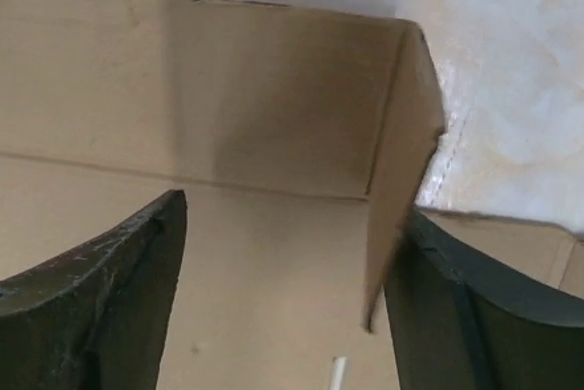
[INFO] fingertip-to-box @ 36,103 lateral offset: Left: 7 centimetres.
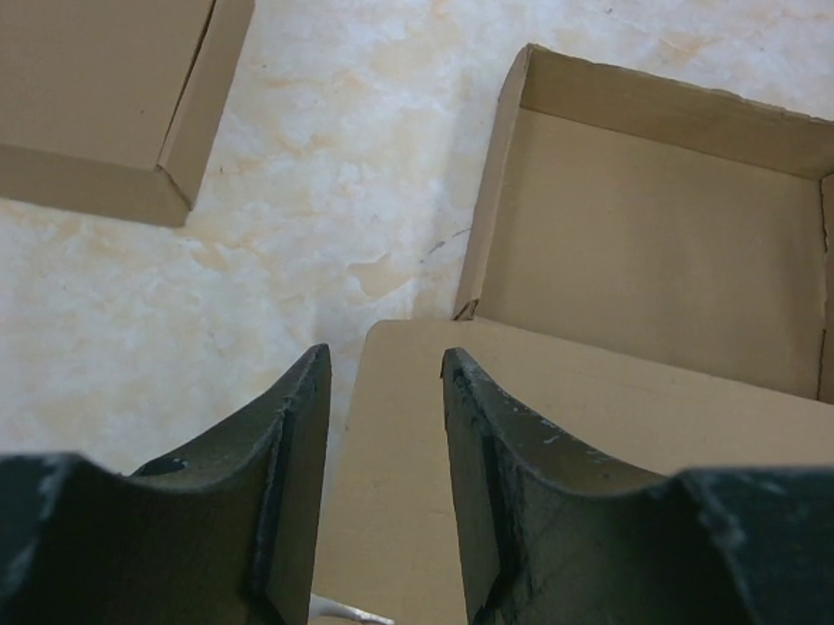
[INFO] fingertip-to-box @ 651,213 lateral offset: Right: 19 centimetres.
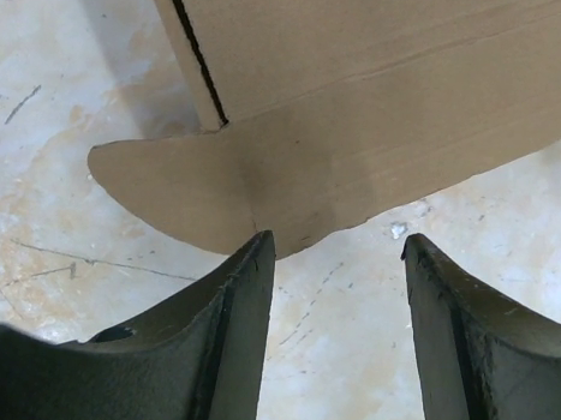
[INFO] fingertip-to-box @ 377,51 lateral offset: Right: 1 centimetre.
